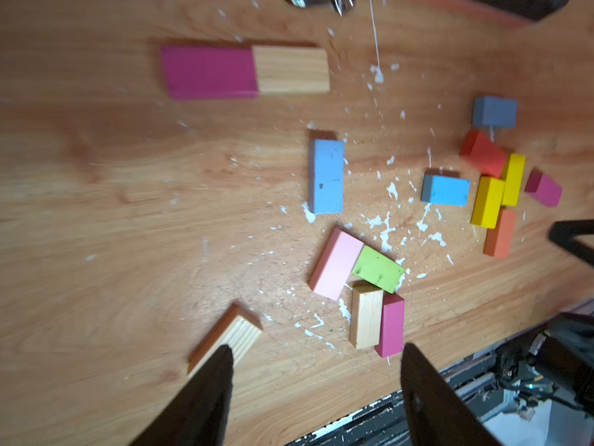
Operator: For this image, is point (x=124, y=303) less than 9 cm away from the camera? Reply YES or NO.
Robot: NO
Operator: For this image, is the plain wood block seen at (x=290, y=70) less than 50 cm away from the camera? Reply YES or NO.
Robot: YES
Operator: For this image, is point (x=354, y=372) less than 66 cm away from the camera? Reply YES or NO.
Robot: YES
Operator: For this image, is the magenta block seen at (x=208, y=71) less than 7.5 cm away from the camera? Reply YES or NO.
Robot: NO
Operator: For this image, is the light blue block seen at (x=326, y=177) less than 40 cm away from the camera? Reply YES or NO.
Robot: YES
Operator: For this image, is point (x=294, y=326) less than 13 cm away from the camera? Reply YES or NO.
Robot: NO
